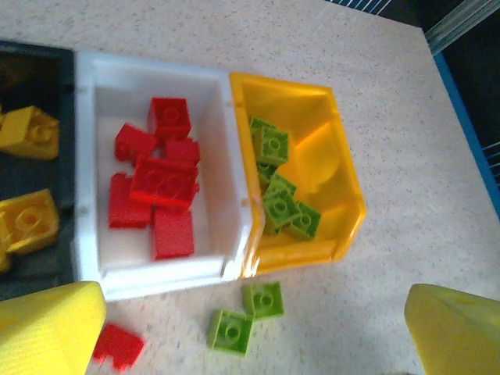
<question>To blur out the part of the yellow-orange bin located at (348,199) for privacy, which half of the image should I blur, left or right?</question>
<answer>right</answer>
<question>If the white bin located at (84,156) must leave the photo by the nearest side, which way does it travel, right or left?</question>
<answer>left</answer>
